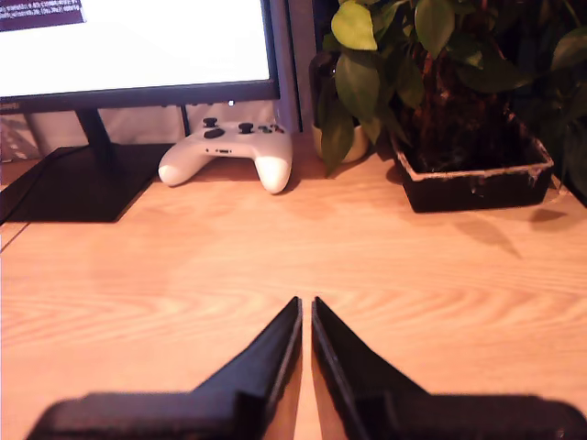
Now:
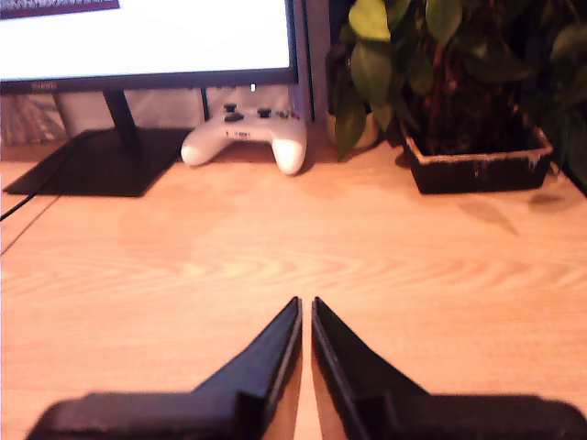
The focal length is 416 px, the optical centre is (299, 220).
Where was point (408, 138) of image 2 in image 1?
[399, 154]
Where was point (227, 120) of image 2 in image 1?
[206, 136]
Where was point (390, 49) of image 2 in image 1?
[377, 60]
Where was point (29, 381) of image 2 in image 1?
out of view
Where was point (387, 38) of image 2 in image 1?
[373, 48]
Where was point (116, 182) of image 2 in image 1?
[88, 206]
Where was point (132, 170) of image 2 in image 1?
[107, 192]
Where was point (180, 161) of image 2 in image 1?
[158, 181]
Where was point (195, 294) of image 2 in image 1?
[172, 337]
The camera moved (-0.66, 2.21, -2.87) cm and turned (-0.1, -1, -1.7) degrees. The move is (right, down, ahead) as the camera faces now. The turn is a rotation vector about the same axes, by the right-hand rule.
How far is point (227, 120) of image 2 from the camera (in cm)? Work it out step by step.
In image 1: (206, 136)
Lens distortion: small
Corrected for the turn = (206, 136) rotated by (0.1, 1, 1.7) degrees = (216, 133)
Disparity in y = 133 - 120 = 13 px
Pixels from centre = 133 - 220 = -87 px
Depth = (focal length · move down - pixels from centre · move ahead) / disparity = (416 · 2.21 - (-87) · (-2.87)) / 13 = (919.36 - 249.69) / 13 = 669.67 / 13 = 51.5 cm
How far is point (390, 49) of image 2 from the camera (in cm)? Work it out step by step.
In image 1: (377, 60)
Lens distortion: small
Corrected for the turn = (377, 60) rotated by (0.1, 1, 1.7) degrees = (389, 61)
Disparity in y = 61 - 49 = 12 px
Pixels from centre = 61 - 220 = -159 px
Depth = (focal length · move down - pixels from centre · move ahead) / disparity = (416 · 2.21 - (-159) · (-2.87)) / 12 = (919.36 - 456.33) / 12 = 463.03 / 12 = 38.6 cm
